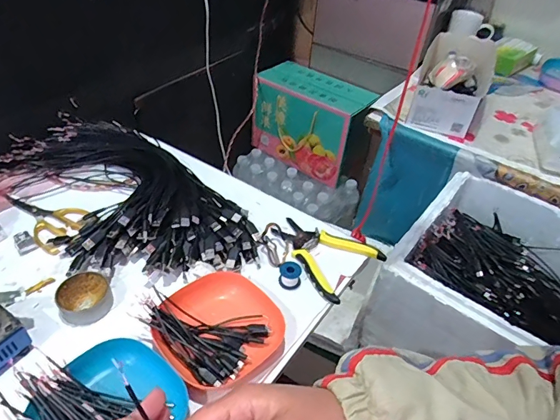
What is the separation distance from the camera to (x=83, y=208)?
2.104 feet

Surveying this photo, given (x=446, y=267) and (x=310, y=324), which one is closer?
(x=310, y=324)

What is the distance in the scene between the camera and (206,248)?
55.9 centimetres

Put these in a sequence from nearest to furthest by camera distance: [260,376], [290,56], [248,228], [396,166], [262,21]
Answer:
[260,376] < [248,228] < [396,166] < [262,21] < [290,56]

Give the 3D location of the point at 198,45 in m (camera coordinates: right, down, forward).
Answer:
(-0.181, -0.366, 0.914)

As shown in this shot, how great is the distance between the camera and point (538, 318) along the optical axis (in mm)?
651

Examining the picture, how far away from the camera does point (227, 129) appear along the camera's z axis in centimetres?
110.2

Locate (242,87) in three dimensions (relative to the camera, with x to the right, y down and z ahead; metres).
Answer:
(-0.102, -0.331, 1.114)

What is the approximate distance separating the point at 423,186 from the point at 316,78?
1.461 feet

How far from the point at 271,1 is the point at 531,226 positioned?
0.799 m

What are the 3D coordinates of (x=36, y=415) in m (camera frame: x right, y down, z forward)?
(-0.235, 0.198, 0.389)

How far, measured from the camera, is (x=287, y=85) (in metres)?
1.137

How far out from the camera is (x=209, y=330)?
0.490 meters

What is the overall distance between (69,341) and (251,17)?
2.854 feet

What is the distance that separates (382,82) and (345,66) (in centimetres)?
11.6

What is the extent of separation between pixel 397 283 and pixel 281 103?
668 millimetres

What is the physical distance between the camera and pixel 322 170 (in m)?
1.168

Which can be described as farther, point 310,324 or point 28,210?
point 28,210

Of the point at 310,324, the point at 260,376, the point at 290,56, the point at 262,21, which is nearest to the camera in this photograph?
the point at 260,376

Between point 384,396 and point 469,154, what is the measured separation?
0.642 m

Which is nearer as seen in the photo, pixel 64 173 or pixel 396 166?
pixel 64 173

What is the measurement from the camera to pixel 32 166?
702mm

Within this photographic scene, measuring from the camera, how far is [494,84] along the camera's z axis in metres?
1.049
